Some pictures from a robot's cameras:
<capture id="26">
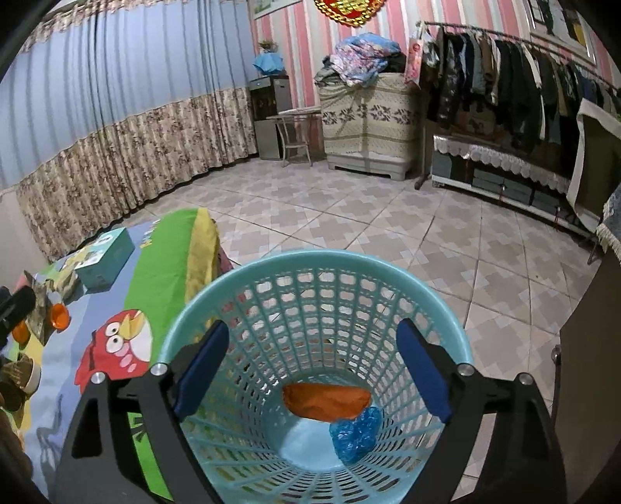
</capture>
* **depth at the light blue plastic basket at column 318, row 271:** 0.8 feet
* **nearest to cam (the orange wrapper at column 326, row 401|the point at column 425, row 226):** the orange wrapper at column 326, row 401
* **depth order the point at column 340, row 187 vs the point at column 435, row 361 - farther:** the point at column 340, row 187
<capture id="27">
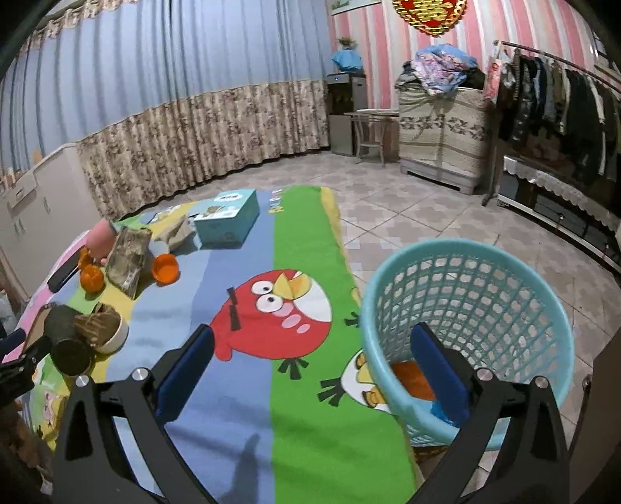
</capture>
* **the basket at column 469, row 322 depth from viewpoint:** 1.0 feet
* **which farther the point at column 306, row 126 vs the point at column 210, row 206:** the point at column 306, row 126
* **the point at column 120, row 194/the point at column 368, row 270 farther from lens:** the point at column 120, row 194
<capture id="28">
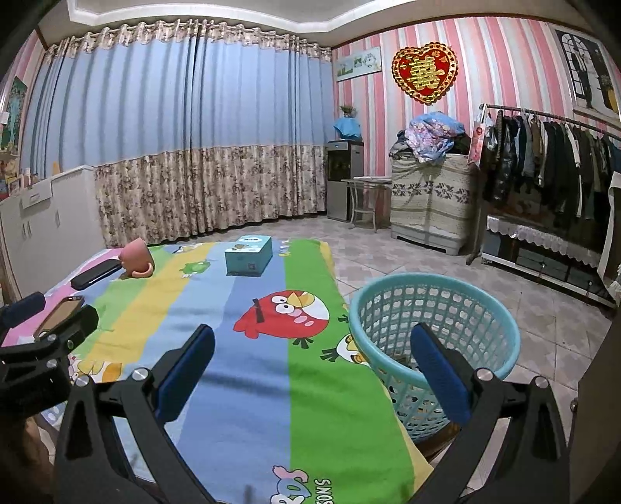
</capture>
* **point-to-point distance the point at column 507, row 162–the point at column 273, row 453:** 6.4 feet
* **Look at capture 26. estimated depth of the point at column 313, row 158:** 7.9 feet
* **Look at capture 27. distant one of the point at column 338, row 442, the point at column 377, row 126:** the point at column 377, row 126
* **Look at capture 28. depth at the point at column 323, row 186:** 10.4 feet
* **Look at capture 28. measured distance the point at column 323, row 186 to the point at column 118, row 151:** 8.4 feet
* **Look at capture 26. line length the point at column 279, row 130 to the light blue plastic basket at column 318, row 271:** 8.3 feet
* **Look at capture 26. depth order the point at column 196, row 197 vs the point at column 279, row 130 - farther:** the point at column 279, row 130
